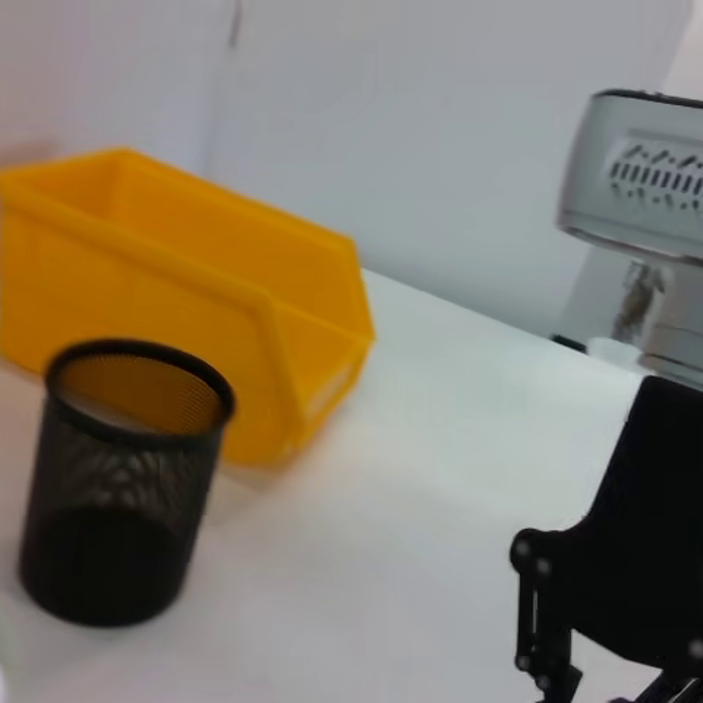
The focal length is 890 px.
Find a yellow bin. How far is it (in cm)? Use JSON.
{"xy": [123, 245], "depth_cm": 49.3}
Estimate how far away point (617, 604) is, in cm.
27.7
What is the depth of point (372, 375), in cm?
69.3
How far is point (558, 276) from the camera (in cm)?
88.0
